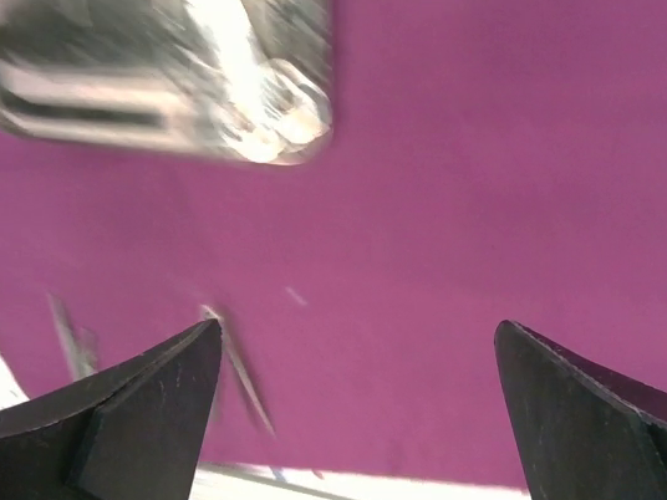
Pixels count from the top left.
- What's nearer the camera in this picture, the spot at (456,271) or the spot at (71,290)?
- the spot at (456,271)
- how far away is the spot at (459,218) from the camera in this shot
- approx. 26.0 centimeters
- distance from camera to the spot at (222,57)?
- approx. 26.3 centimeters
- How much distance separates the camera from the spot at (45,61)?
- approx. 30.5 centimeters
- What is the depth value of the spot at (356,300)?
- approx. 31.0 centimeters
- The spot at (79,449) is how far from the camera?
- approx. 7.5 centimeters
- The spot at (459,218) to the spot at (45,61), how far?
- approx. 26.2 centimeters
